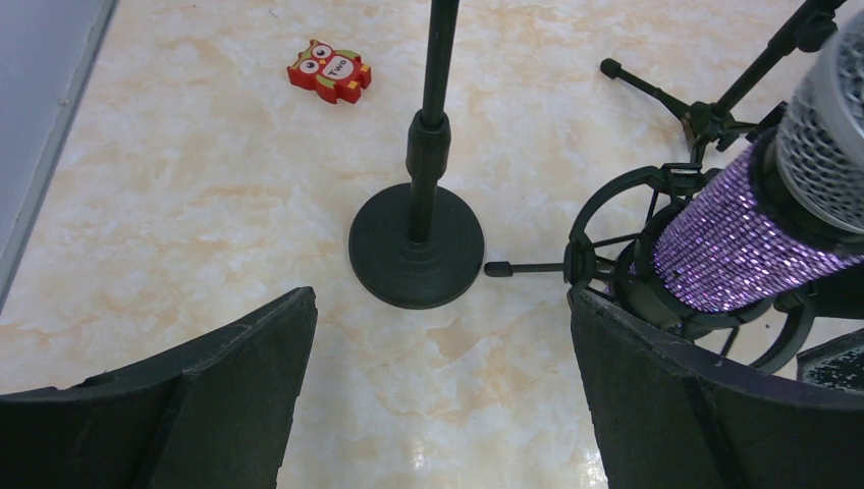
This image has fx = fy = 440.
| the round-base stand at <414, 249> L-R distance from jaws (inches; count right as positive) | -0.8 |
| TCP to the round-base stand at <414, 249> along tool axis (inches) | 5.5 |
